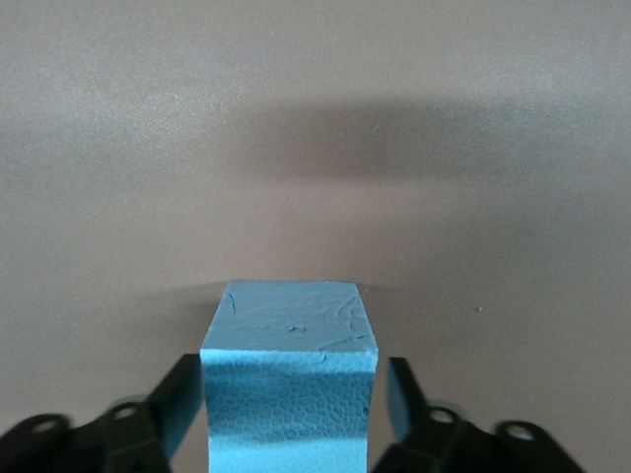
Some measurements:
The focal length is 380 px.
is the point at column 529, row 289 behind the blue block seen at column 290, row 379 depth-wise Yep.
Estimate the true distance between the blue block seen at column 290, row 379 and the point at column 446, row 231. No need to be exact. That's roughly 0.10 m.
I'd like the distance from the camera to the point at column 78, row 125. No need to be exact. 0.16 m.
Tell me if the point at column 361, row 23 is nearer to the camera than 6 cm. Nope.
